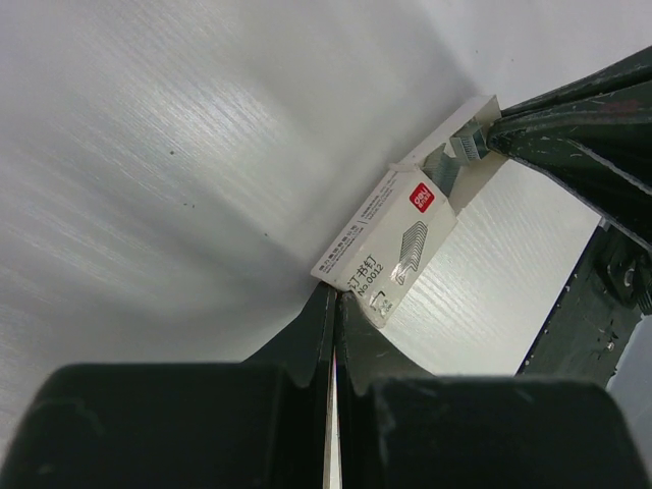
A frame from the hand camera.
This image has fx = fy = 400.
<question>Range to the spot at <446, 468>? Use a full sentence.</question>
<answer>The spot at <446, 468> appears at a camera distance of 2.9 cm.</answer>
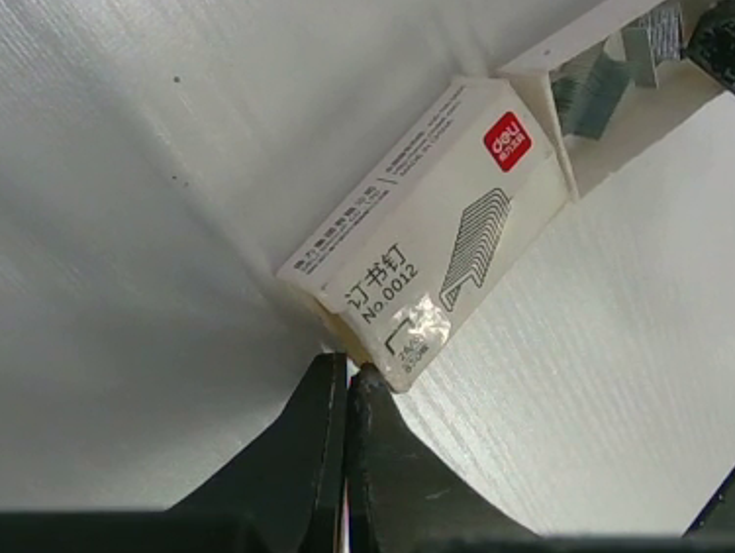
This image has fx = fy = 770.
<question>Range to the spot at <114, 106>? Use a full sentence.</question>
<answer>The spot at <114, 106> appears at a camera distance of 11.2 cm.</answer>
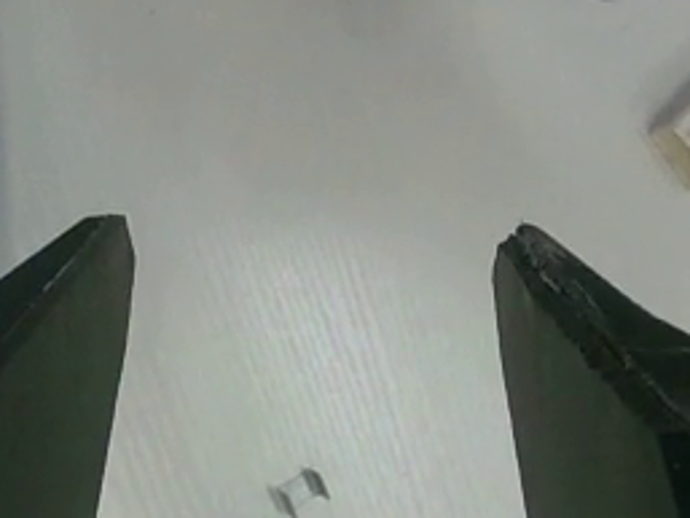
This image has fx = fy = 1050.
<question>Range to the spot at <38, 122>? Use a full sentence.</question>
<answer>The spot at <38, 122> appears at a camera distance of 31.3 cm.</answer>
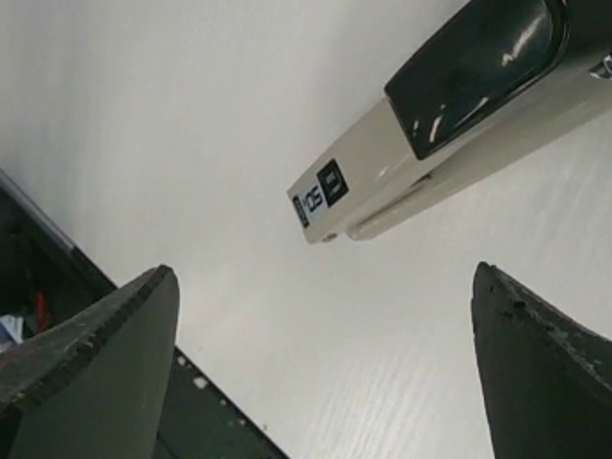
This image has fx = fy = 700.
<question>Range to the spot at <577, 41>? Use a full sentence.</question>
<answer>The spot at <577, 41> appears at a camera distance of 15.4 cm.</answer>
